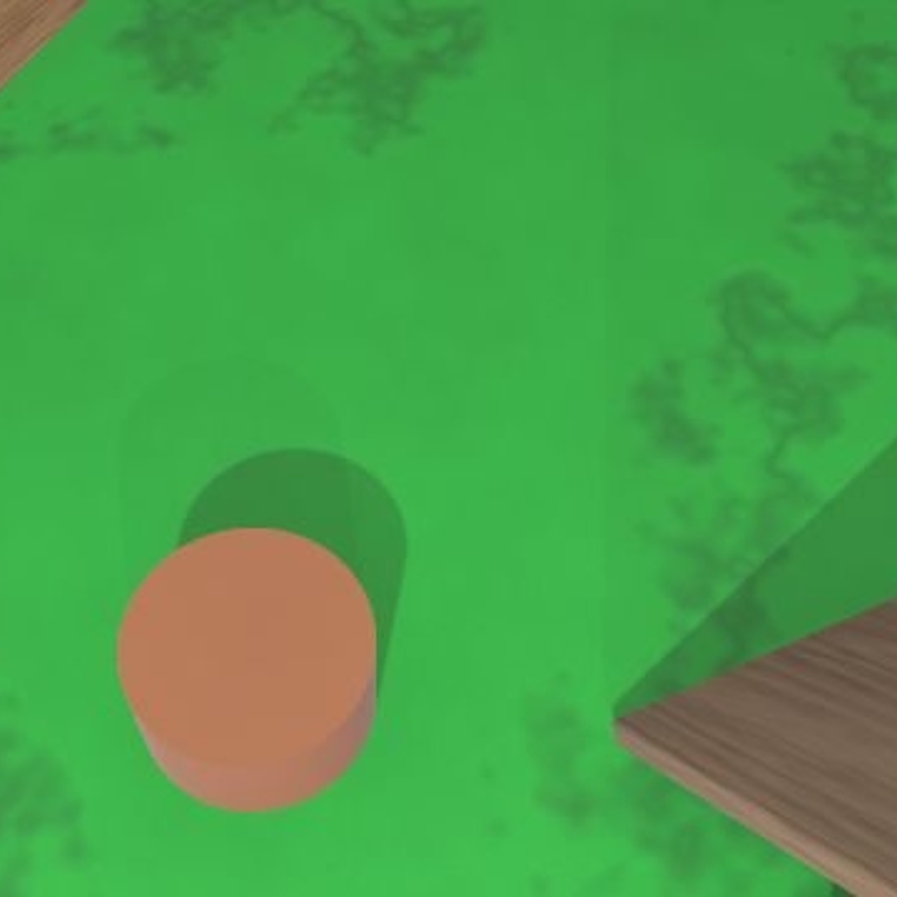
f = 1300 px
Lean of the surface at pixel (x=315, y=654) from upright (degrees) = 90
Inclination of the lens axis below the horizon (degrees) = 57
